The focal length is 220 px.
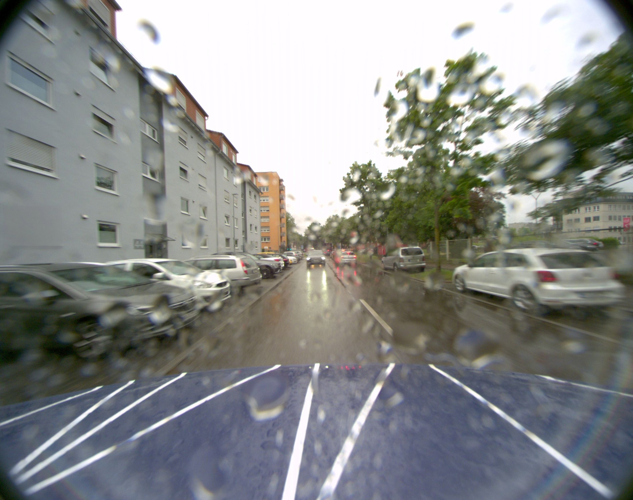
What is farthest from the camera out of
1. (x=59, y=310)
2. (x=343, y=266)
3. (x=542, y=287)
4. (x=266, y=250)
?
(x=266, y=250)

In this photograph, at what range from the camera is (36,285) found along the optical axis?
347 centimetres

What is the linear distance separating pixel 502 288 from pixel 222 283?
767 centimetres

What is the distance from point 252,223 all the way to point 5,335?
33.7 meters

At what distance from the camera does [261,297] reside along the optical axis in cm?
820

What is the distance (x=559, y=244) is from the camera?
940cm

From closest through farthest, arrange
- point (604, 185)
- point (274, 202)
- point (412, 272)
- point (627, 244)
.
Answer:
1. point (627, 244)
2. point (604, 185)
3. point (412, 272)
4. point (274, 202)

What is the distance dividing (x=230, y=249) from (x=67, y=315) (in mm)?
24292

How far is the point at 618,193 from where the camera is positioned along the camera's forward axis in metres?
9.22

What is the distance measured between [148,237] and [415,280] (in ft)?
51.5

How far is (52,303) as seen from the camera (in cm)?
328

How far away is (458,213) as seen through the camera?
11.1m

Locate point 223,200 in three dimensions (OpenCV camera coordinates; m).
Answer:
(-10.59, -5.80, 24.86)

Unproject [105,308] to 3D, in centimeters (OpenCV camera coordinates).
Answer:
(-328, 87, 344)

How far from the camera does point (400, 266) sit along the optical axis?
1332cm

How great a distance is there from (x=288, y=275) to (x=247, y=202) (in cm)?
2216

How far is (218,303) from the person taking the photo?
6.01m

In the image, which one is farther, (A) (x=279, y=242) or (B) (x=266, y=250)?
(A) (x=279, y=242)

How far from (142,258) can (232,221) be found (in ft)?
48.7

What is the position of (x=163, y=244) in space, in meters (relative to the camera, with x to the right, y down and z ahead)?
(-10.80, -0.54, 15.54)

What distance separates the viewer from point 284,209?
72.0m

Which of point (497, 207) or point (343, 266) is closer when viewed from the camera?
point (497, 207)
